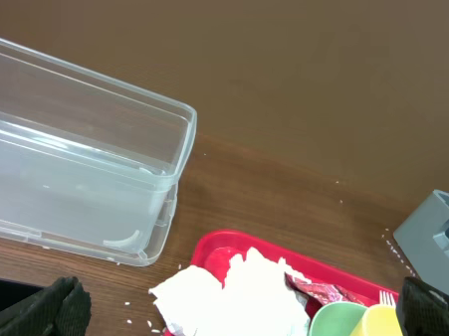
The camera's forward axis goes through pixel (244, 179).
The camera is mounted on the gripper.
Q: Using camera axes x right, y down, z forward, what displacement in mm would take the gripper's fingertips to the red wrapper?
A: (89, 85, 240)
